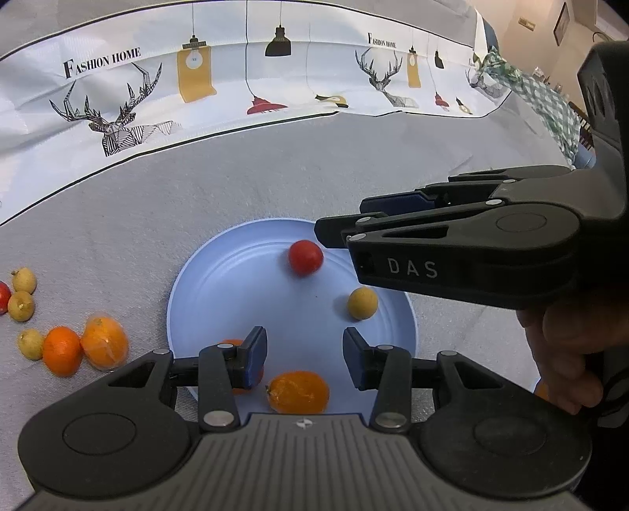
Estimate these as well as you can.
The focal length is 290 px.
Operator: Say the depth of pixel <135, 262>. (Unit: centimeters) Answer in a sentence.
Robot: In this image, the depth of pixel <135, 262> is roughly 24 cm.
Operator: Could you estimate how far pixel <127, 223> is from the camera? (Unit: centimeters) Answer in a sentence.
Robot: In camera coordinates, pixel <127, 223> has a depth of 26 cm.
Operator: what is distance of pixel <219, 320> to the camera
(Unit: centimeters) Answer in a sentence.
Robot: Pixel <219, 320> lies at roughly 22 cm from the camera.
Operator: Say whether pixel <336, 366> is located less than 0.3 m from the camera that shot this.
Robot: yes
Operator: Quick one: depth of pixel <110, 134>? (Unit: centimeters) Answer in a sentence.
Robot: Pixel <110, 134> is at a depth of 33 cm.
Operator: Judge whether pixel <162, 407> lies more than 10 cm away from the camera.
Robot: no
